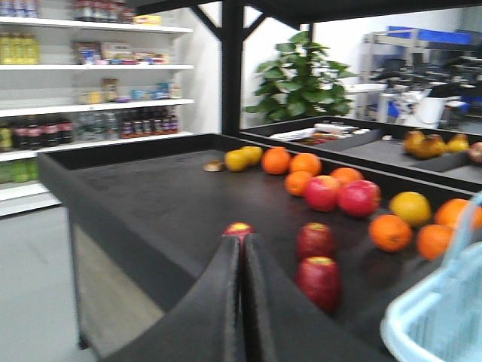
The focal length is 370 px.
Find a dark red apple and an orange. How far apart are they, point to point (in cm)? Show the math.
Dark red apple: at (315, 241), depth ≈ 65.0 cm
Orange: at (390, 233), depth ≈ 71.8 cm
Offset across the image ≈ 15.8 cm
Depth offset = 71.8 − 65.0 = 6.8 cm
Total distance = √(offset across the image² + depth offset²) = √(15.8² + 6.8²) = 17.2 cm
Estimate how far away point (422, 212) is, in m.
0.820
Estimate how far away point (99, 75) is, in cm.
309.4
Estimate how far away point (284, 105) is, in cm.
300.6
